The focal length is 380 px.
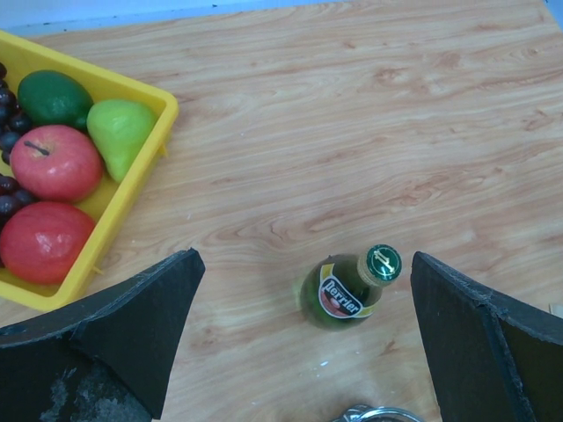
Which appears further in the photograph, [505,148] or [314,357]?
[505,148]

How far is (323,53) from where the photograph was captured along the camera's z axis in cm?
55.0

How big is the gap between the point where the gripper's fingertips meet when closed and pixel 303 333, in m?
0.28

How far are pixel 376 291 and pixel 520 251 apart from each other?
29.4 cm

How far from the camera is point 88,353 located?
3.08 inches

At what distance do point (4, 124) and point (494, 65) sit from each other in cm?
66.5

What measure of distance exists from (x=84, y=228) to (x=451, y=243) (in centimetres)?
40.7

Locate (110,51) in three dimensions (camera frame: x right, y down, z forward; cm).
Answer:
(-22.3, -20.9, 51.1)

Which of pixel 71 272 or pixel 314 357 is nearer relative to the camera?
pixel 71 272

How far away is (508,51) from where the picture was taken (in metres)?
0.59

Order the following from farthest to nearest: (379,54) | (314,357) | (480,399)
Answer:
(379,54) > (314,357) > (480,399)

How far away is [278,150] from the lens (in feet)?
1.58

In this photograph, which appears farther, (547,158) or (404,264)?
(547,158)

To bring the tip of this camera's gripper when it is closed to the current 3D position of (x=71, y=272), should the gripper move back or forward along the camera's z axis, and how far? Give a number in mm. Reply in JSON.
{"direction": "forward", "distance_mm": 196}

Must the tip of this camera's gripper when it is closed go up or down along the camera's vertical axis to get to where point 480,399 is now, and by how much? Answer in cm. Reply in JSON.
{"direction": "down", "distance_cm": 2.6}

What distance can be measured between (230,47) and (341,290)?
1.296 feet

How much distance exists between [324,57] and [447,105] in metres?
0.19

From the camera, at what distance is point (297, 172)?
47.4 centimetres

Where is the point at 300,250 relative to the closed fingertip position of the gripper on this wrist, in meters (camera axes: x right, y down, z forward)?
(0.014, 0.026, 0.289)

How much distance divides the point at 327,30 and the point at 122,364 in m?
0.57

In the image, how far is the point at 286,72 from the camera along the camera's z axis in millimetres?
529

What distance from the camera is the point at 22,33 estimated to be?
51.8cm

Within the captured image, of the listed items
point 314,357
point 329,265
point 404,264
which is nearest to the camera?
point 329,265

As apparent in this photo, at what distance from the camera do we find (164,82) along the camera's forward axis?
19.77 inches

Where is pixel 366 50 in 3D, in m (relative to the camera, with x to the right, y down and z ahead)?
(0.127, -0.239, 0.561)

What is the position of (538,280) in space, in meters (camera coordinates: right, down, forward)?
(0.323, 0.087, 0.453)

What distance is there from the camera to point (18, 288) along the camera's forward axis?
0.34m
